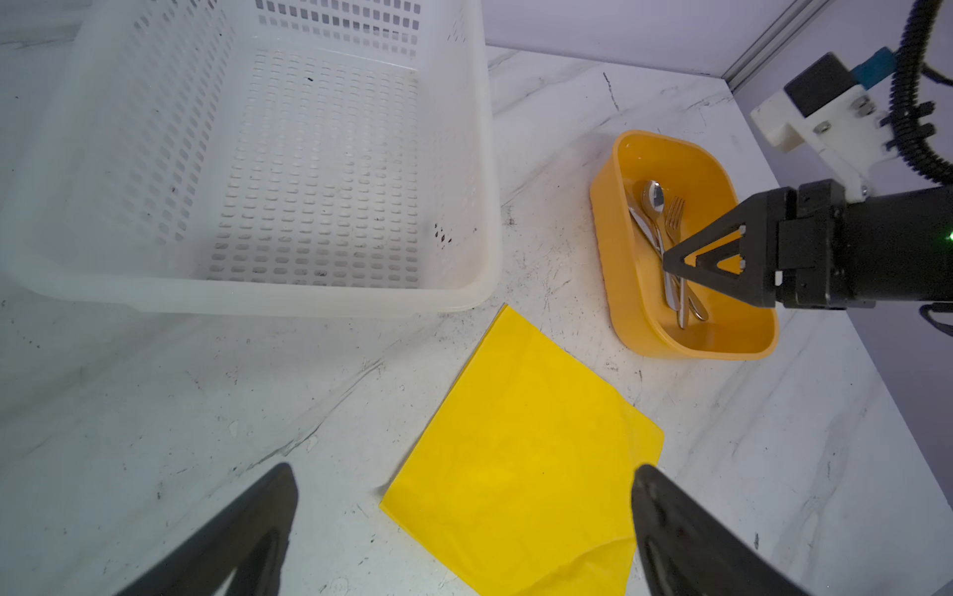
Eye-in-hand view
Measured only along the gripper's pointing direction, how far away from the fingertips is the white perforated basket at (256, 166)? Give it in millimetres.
271 millimetres
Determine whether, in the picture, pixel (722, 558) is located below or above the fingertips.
below
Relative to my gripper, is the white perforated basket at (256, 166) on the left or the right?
left
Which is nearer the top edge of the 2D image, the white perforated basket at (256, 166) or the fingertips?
the white perforated basket at (256, 166)
